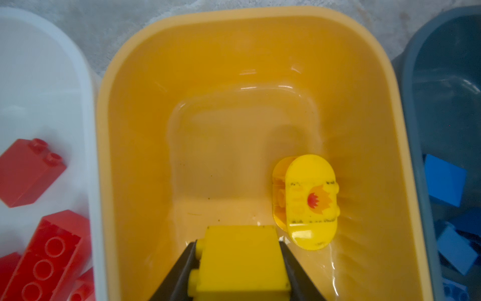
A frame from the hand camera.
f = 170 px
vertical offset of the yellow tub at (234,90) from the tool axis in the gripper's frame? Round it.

up 3 inches

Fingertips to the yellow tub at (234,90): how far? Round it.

5 inches

